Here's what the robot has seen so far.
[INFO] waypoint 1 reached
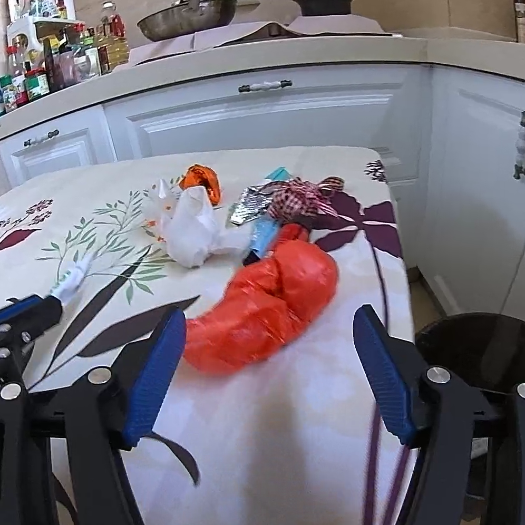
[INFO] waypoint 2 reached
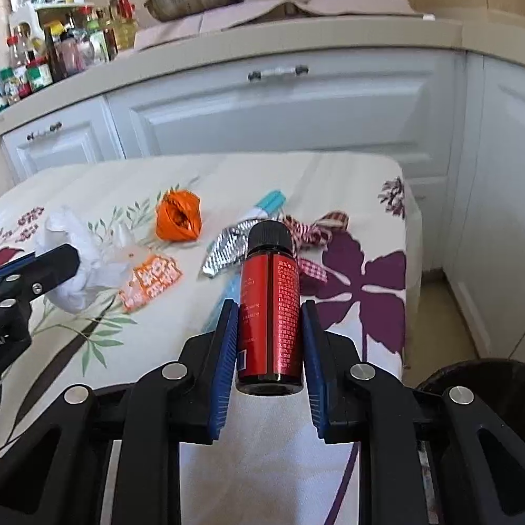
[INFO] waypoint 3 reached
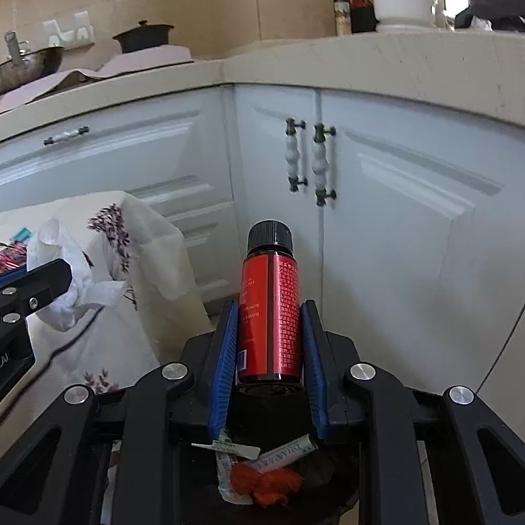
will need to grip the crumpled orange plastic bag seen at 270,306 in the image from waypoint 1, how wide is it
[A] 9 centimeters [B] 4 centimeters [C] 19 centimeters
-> [B]
